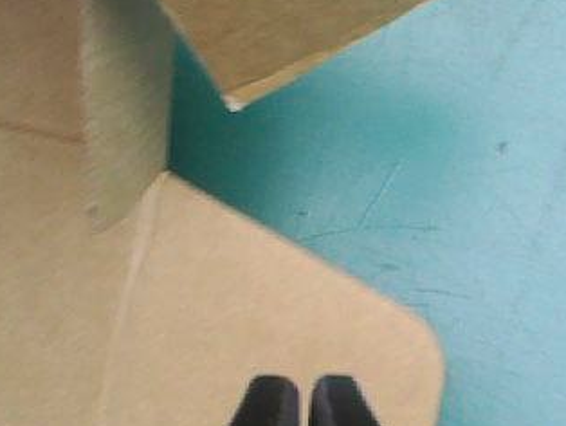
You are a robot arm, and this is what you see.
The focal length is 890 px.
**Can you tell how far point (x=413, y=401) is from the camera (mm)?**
286mm

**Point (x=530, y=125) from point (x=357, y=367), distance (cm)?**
10.1cm

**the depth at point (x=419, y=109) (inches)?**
12.2in

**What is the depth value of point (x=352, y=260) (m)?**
0.303m

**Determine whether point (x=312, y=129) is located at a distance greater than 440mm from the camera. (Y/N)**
N

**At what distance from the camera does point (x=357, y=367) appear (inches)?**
11.2in

